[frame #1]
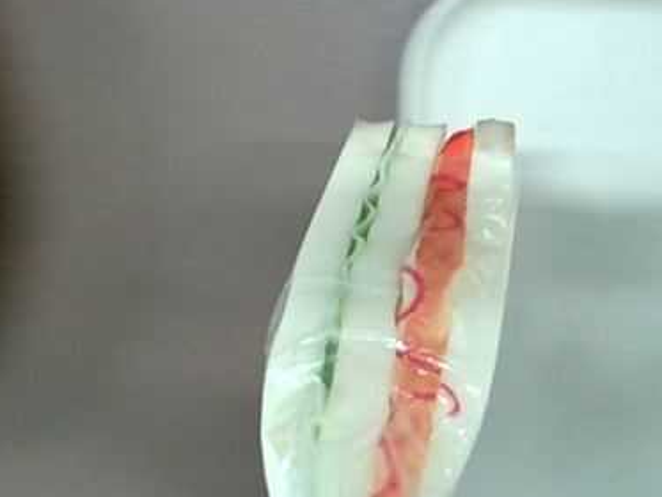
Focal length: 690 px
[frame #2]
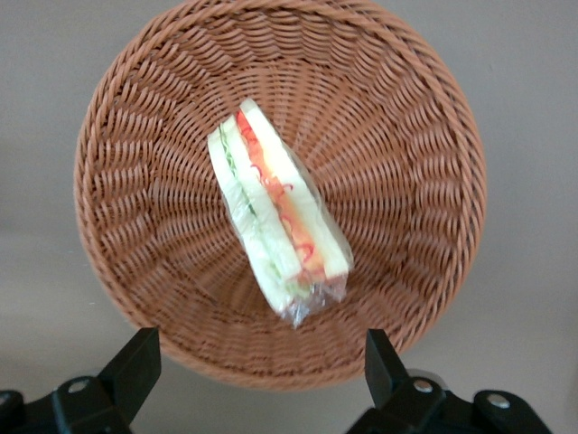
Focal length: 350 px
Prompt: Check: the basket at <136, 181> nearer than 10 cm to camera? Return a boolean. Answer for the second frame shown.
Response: False

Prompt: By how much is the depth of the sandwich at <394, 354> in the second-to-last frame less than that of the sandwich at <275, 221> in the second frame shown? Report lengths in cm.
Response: 8 cm.

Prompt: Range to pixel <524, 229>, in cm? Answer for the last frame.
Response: Approx. 30 cm.

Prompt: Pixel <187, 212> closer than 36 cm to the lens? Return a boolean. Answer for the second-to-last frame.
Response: True

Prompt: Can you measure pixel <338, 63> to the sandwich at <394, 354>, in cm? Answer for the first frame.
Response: Approx. 15 cm.

